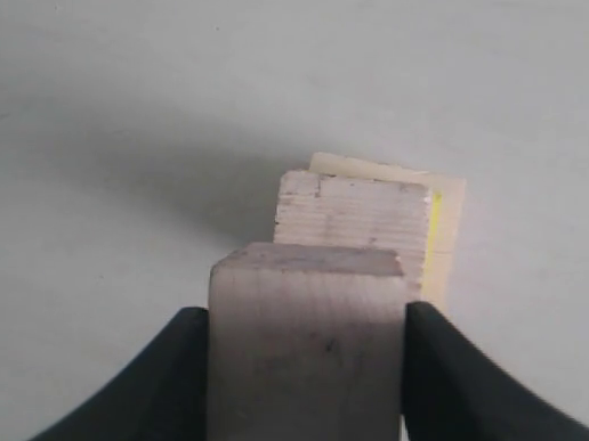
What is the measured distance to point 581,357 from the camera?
1.126 feet

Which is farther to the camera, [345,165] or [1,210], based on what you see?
[1,210]

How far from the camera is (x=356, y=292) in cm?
11.1

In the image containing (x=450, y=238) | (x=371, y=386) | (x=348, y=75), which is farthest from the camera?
(x=348, y=75)

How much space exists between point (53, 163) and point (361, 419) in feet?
1.240

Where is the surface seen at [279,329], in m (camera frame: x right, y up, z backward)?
(-0.003, -0.022, -0.112)

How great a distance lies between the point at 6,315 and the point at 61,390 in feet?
0.234

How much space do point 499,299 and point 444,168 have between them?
88mm

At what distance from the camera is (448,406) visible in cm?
8.9

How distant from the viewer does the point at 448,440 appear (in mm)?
90

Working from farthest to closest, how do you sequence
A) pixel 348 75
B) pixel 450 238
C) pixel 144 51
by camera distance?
pixel 144 51
pixel 348 75
pixel 450 238

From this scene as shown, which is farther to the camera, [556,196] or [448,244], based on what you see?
[556,196]

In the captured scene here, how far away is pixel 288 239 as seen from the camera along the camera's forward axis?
0.188 meters

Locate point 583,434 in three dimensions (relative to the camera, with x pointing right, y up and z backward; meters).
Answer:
(0.036, -0.027, -0.072)

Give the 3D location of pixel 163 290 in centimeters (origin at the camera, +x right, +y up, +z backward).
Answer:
(-9.3, -4.9, -40.4)

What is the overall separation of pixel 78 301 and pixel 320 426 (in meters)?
0.349

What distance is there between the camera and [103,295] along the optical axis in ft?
1.363

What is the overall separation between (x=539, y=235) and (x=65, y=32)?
364mm

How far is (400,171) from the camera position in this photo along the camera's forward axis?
0.290 metres

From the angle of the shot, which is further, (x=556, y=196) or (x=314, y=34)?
(x=314, y=34)

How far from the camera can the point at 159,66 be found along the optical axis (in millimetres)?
405

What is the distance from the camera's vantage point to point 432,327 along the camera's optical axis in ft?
0.341

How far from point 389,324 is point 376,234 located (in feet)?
0.244
